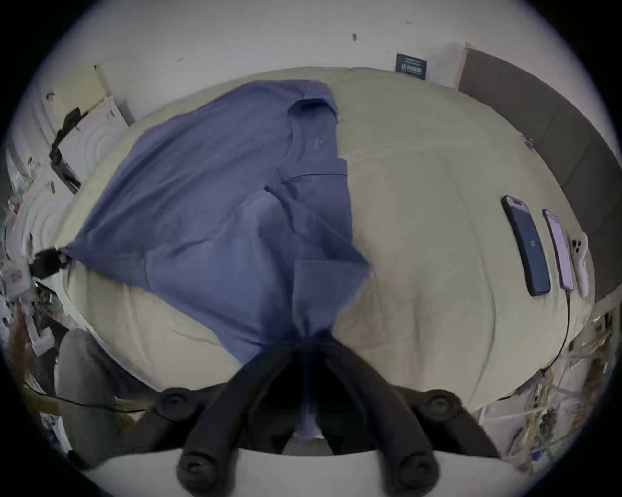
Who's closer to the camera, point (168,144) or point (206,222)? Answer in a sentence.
Comparing point (168,144) with point (206,222), the nearer to the camera is point (206,222).
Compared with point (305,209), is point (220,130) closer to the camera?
No.
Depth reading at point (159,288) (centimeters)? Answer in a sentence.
From where the picture was taken, point (159,288) is about 14.9 cm away.
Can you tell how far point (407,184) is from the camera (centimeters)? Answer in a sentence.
Along the camera's viewing axis, point (407,184) is 17.3 cm out.
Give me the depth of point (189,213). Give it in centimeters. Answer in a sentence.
Measured from the camera, point (189,213) is 17.5 cm away.
